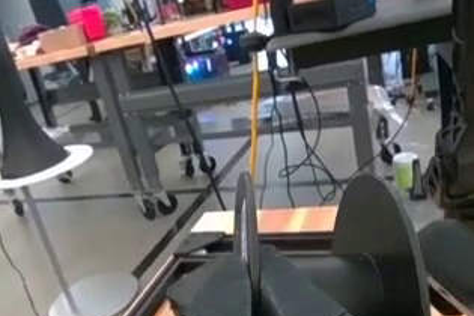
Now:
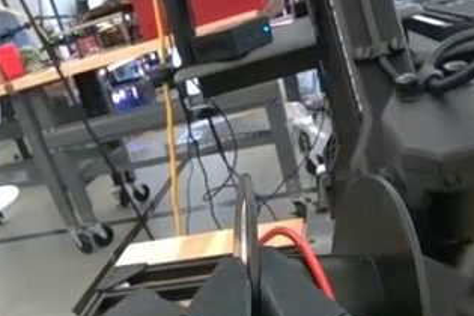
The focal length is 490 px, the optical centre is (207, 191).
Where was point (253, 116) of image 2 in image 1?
[333, 96]
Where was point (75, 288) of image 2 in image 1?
[135, 251]
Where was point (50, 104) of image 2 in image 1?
[128, 69]
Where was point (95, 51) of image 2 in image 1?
[176, 19]
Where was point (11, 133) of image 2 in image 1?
[86, 94]
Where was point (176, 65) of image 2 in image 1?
[268, 34]
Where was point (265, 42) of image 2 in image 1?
[367, 15]
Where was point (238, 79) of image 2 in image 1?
[338, 50]
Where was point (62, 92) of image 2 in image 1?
[138, 58]
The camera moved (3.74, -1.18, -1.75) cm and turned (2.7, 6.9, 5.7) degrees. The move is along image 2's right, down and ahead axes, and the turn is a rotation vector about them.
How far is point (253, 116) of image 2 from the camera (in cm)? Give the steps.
In image 1: (333, 96)
Lens distortion: small
With the camera's turn undone = (333, 96) rotated by (-2.7, -6.9, -5.7) degrees = (262, 113)
Parallax in x = 262 − 253 = 9 px, too small to triangulate
Depth by eye ≈ 221.0 cm
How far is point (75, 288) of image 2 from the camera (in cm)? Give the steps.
In image 1: (135, 251)
Lens distortion: small
With the camera's turn undone = (135, 251) rotated by (-2.7, -6.9, -5.7) degrees = (80, 286)
Parallax in x = 80 − 75 = 5 px, too small to triangulate
Depth by eye ≈ 230.3 cm
